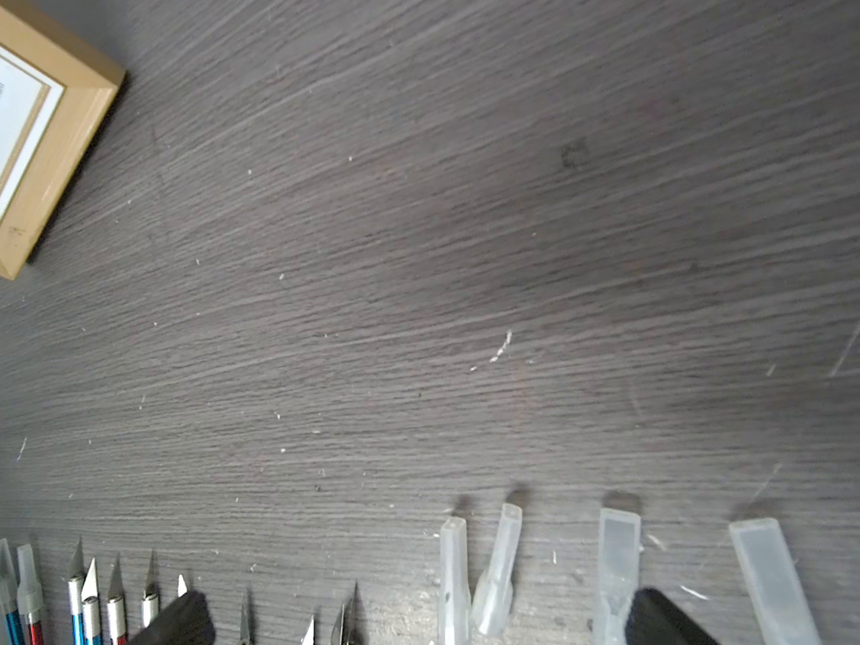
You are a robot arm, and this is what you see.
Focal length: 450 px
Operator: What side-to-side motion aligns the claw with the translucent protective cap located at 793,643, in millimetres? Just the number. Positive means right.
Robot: 100
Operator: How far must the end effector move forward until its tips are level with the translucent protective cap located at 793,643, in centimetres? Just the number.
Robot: 1.6
